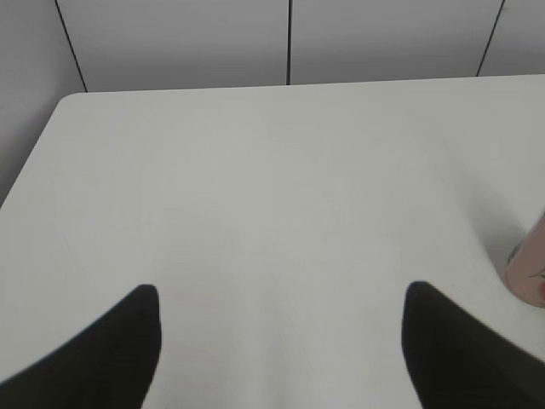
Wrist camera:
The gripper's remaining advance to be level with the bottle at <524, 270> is twenty-two centimetres.
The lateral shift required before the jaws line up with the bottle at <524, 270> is twenty-one centimetres to the right.
